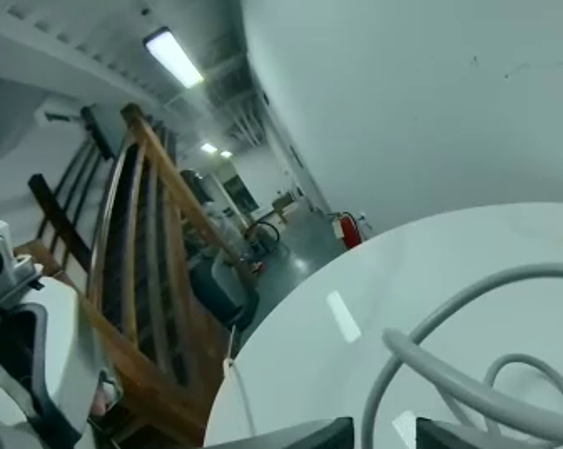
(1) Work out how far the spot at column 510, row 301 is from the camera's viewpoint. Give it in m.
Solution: 0.145 m
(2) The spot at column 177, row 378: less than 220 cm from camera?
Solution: yes
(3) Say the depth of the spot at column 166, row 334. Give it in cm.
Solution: 119.8 cm
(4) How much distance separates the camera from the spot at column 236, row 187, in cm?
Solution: 364.8 cm
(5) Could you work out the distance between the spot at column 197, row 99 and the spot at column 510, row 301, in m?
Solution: 3.577 m
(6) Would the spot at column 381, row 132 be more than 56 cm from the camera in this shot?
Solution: yes
